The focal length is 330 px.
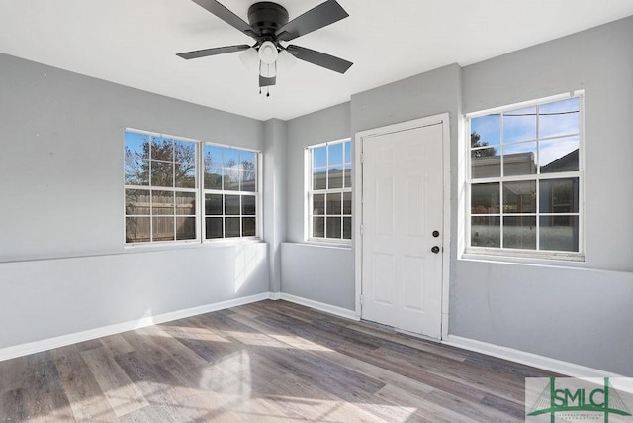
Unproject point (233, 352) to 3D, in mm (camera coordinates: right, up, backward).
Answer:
(-798, -1357, -3146)

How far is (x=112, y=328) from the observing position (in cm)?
357

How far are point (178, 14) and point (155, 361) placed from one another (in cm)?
290

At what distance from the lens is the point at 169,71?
11.2ft

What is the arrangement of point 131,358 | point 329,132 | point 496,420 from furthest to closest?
point 329,132, point 131,358, point 496,420

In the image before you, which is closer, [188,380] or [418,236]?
[188,380]

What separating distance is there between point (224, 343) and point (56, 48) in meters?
3.17

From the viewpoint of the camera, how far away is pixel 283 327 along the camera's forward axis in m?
3.81

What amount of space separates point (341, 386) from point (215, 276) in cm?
257

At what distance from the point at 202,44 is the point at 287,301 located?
11.7ft

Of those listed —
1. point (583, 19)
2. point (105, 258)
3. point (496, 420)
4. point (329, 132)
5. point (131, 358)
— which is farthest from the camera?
point (329, 132)

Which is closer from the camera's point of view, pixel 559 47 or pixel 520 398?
pixel 520 398

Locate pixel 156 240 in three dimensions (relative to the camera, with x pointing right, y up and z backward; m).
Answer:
(-2.02, -0.36, -4.11)

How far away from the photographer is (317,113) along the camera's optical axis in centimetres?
482

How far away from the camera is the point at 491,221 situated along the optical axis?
3.24m

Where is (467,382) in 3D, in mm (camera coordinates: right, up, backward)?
(1178, -1337, -2545)

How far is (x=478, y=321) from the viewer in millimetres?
3115

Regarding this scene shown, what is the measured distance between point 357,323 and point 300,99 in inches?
116

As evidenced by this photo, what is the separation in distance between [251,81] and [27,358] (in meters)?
3.47

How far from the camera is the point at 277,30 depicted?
234cm

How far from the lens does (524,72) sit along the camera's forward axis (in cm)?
297

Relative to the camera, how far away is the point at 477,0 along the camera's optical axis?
231 cm

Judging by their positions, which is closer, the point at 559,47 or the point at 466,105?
the point at 559,47
